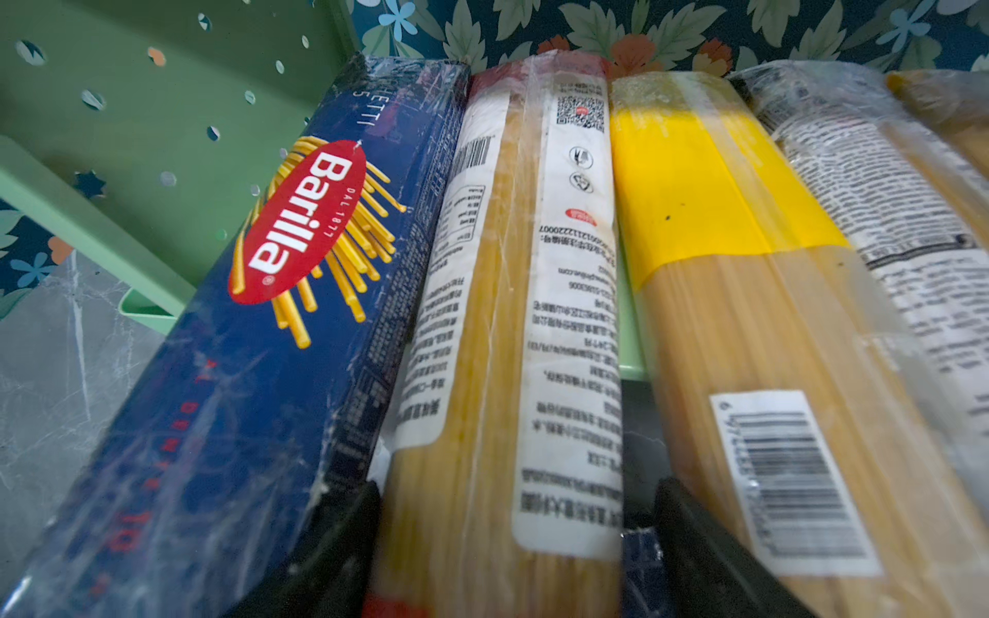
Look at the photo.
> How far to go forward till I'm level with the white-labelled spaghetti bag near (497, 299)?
0.036 metres
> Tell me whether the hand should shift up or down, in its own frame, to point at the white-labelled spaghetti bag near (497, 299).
up
